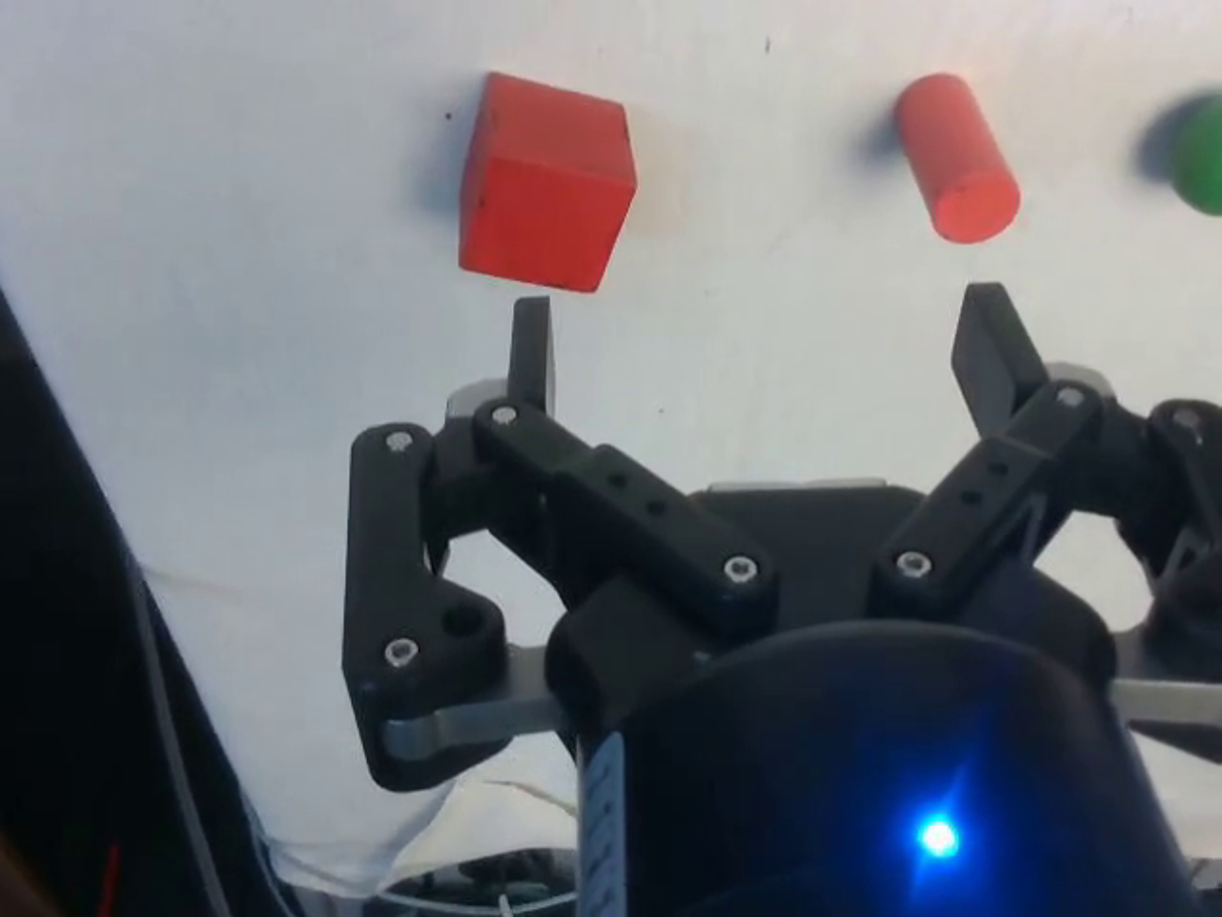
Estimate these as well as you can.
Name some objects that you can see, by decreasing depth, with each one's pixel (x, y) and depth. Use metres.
1. red cylinder: [970, 191]; 0.382 m
2. red cube: [550, 172]; 0.375 m

